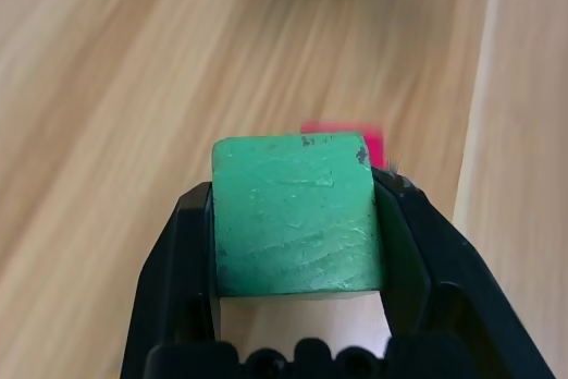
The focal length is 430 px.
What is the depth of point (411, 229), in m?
0.090
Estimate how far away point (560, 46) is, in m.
0.257
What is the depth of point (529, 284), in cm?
20.3
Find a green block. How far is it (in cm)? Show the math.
Pixel: (293, 195)
Edges: (215, 220), (376, 212)
Apparent size = sqrt((376 - 215)**2 + (220 - 212)**2) = 161 px
True size ~ 3.9 cm
Distance = focal length * true size / apparent size = 430 * 3.9 / 161 = 10.4 cm
